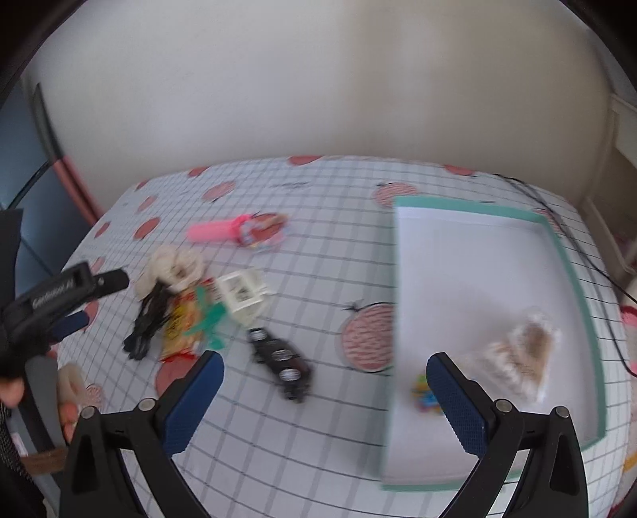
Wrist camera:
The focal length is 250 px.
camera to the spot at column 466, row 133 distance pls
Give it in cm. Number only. 33.7
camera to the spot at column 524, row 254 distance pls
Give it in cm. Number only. 22.2
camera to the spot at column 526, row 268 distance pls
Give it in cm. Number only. 21.1
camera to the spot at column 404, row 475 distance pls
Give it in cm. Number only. 13.1
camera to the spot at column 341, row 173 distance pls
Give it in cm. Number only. 37.4
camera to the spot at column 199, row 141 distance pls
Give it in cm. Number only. 51.8
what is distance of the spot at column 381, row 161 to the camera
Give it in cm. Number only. 38.2
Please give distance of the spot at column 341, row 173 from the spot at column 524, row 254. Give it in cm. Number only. 29.9
